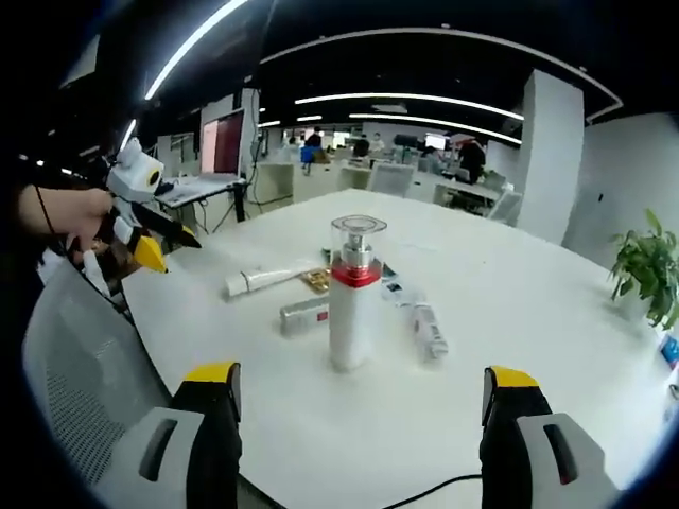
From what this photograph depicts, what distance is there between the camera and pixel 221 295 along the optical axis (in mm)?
337

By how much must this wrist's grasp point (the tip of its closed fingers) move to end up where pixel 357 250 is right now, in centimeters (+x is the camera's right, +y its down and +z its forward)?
(-0.8, -6.6, 5.2)

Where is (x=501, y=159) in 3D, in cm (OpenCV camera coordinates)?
(364.9, -257.0, 417.0)

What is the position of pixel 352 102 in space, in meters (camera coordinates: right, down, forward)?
(0.001, -4.049, 4.537)

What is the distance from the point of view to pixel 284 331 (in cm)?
28.6

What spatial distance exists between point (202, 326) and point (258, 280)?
4.86 inches

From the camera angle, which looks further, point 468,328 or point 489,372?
point 468,328

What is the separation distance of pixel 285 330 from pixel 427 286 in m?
0.262

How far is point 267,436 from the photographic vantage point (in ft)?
0.509

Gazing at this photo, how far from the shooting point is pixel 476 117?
3.868m

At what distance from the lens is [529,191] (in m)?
1.948

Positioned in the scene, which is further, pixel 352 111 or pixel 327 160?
pixel 352 111

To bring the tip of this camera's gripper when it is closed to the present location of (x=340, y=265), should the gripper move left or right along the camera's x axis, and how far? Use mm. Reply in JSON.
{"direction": "left", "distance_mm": 22}

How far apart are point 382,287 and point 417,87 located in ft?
16.172

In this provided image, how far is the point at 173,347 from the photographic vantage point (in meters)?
0.222

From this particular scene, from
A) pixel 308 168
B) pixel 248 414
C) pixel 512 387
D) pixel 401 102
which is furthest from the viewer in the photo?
pixel 401 102

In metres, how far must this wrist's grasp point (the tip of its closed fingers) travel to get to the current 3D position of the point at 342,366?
0.131

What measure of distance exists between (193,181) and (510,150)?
6.078 m

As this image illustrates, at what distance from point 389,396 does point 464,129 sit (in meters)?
5.837

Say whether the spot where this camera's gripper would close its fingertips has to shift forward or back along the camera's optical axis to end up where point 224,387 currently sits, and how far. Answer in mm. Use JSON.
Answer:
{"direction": "back", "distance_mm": 53}

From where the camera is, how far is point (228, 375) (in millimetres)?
84

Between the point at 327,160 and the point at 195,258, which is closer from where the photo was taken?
the point at 195,258

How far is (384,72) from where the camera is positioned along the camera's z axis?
3051 millimetres

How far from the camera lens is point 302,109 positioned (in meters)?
4.470

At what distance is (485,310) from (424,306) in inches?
5.64

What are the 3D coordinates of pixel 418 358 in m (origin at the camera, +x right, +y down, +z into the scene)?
(0.083, 0.121, 0.258)

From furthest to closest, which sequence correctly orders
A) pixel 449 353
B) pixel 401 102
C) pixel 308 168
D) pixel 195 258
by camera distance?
pixel 401 102, pixel 308 168, pixel 195 258, pixel 449 353
